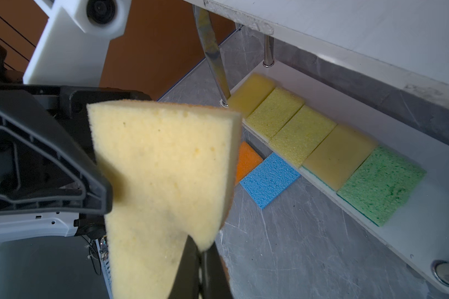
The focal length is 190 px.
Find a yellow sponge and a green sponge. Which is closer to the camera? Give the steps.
Yellow sponge: pixel (307, 129), depth ≈ 39.6 cm
Green sponge: pixel (376, 190), depth ≈ 30.9 cm
Depths: 30.9 < 39.6
Closer to the camera: green sponge
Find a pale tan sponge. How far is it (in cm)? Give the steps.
Pixel: (340, 154)
Edges: (319, 178), (359, 131)
Apparent span = sqrt((359 - 319)^2 + (178 - 131)^2) = 62 px
Real span ≈ 11.7 cm
Distance = focal length * real span / apparent span = 190 * 11.7 / 62 = 35.9 cm
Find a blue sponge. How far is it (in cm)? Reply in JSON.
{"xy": [274, 175], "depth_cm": 43.7}
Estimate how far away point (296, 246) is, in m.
0.38
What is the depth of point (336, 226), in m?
0.37
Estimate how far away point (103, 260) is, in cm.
48.3
